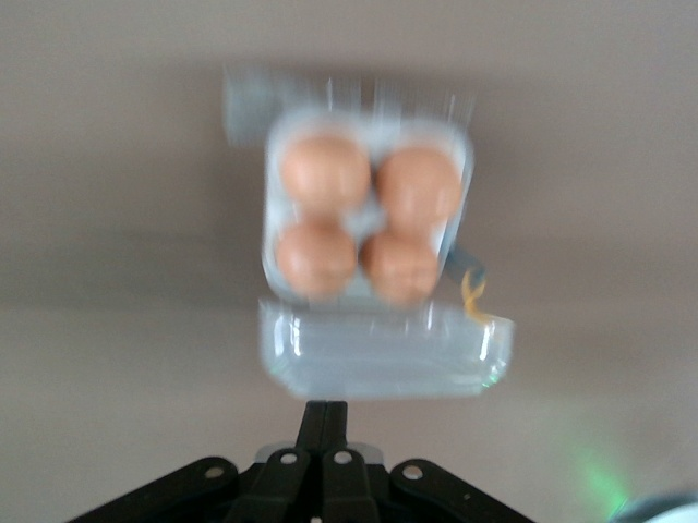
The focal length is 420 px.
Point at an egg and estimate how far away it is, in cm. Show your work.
Location: (400, 264)
Edges: (384, 231), (419, 301)
Size in pixels = √((419 − 384)² + (301 − 231)²) = 78 px
Real size ≈ 4.7 cm
Distance from the camera = focal length × real size / size in pixels = 420 × 4.7 / 78 = 25.3 cm
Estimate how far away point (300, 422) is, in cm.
35.3
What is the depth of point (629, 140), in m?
0.262
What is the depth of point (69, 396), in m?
0.295
